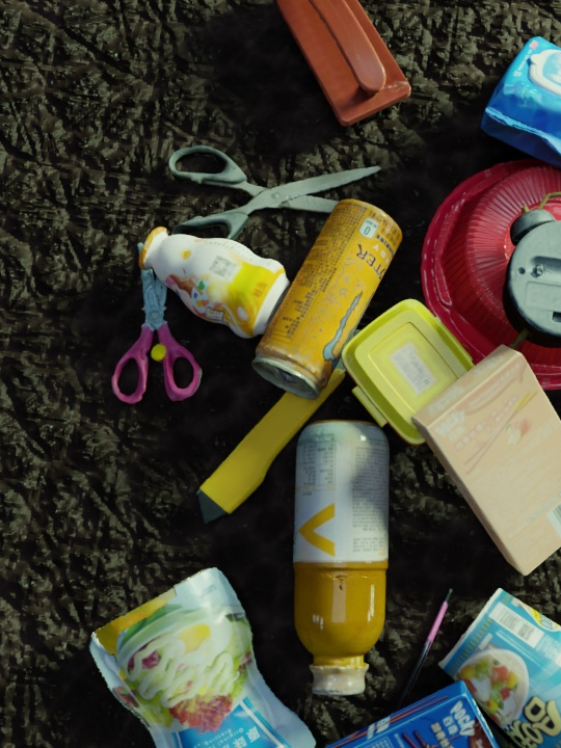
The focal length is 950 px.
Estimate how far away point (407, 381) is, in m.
0.659
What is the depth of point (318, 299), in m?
0.682
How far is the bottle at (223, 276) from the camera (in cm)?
71.5
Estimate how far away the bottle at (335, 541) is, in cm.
68.0
